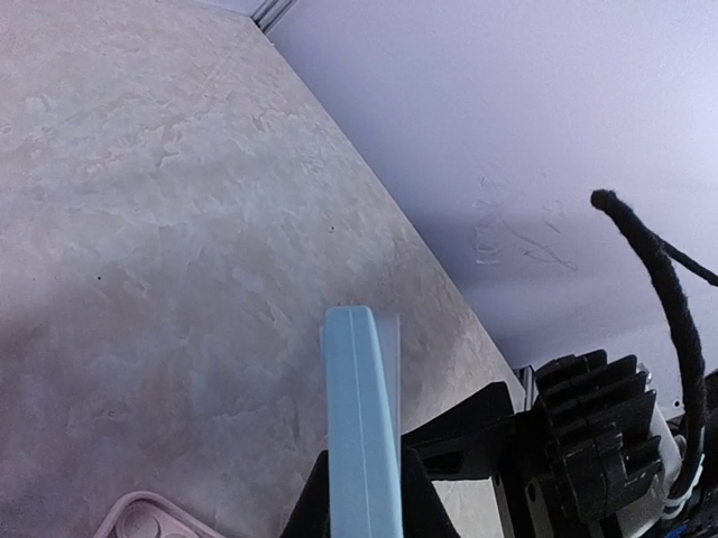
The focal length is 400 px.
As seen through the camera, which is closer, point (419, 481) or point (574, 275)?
point (419, 481)

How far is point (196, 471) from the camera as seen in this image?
156mm

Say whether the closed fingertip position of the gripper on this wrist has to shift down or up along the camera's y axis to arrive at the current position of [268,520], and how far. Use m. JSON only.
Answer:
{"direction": "down", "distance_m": 0.074}

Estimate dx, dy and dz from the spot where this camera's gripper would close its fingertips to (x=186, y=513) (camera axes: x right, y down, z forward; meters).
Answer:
(-0.078, 0.057, 0.046)

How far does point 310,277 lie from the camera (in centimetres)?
30.1

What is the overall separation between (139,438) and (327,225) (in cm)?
25.2

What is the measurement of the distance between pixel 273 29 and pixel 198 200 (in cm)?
50.1

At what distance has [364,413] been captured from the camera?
0.230 ft

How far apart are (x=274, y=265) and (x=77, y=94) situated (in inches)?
7.48

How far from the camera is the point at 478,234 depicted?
571 millimetres

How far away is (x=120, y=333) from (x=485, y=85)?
0.529m

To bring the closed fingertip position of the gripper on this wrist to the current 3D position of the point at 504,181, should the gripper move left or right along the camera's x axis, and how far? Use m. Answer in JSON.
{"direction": "right", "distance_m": 0.205}

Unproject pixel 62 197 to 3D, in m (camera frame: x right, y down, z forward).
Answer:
(-0.160, -0.039, 0.169)

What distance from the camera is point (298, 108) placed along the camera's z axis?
457mm

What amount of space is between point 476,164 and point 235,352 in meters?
0.451

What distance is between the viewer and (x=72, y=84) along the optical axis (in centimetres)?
20.2

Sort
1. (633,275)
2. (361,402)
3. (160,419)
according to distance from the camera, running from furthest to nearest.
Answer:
(633,275) → (160,419) → (361,402)

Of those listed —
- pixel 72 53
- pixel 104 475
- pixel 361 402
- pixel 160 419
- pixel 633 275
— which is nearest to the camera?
pixel 361 402

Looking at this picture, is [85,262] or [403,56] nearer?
[85,262]

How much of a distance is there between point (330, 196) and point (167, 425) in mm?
282

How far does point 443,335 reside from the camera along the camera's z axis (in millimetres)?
419

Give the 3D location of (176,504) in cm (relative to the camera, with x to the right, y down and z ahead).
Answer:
(-8.0, 10.3, 13.9)

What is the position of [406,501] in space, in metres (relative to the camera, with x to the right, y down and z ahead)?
(0.009, 0.045, 0.067)

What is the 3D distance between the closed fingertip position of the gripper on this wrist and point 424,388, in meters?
0.254

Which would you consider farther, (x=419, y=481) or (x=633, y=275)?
(x=633, y=275)

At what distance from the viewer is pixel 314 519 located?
0.062 m

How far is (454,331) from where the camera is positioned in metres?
0.449
